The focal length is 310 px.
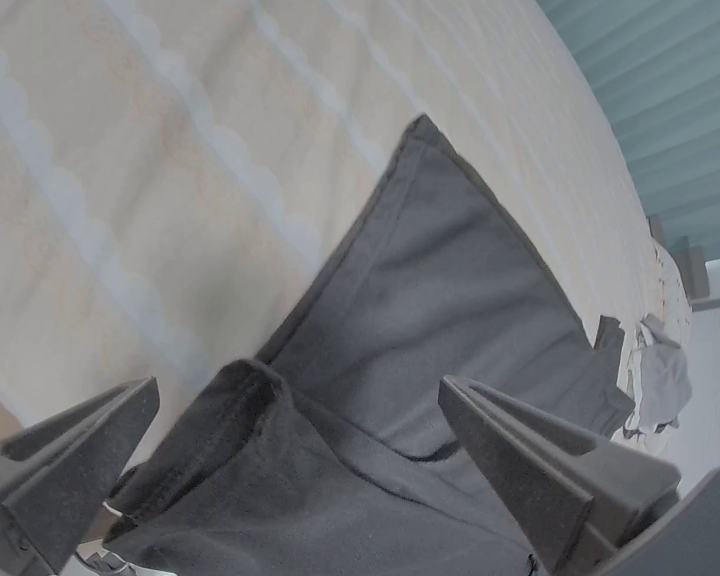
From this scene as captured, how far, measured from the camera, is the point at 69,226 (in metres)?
0.084

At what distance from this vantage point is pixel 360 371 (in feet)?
0.501

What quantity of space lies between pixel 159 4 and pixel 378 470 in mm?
286

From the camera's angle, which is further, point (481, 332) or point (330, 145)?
point (481, 332)

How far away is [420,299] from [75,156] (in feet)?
0.623

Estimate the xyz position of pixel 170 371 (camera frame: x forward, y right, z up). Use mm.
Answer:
(109, -75, -37)

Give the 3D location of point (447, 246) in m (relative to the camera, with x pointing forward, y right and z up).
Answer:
(0.202, 0.058, 0.026)

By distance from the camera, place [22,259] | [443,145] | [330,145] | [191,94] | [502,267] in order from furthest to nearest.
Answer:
[502,267] → [443,145] → [330,145] → [191,94] → [22,259]

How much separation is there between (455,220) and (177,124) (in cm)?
18.2

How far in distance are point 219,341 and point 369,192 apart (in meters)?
0.116

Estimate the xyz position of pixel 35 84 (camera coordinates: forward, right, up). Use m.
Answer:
(0.067, -0.141, 0.086)

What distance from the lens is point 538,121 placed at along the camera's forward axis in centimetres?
37.0

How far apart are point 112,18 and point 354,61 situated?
158 mm

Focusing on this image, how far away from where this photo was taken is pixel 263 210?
13.5 centimetres

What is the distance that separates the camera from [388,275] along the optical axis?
0.169 meters

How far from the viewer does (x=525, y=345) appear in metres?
0.257

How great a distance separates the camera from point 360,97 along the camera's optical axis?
0.585 ft

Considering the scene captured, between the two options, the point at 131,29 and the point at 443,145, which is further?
the point at 443,145

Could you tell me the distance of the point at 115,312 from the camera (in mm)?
96

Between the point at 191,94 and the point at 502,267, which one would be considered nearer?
the point at 191,94

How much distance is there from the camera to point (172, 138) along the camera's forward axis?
10.9 centimetres

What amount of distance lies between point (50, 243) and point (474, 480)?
0.284 meters

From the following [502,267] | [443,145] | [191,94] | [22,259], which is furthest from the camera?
[502,267]
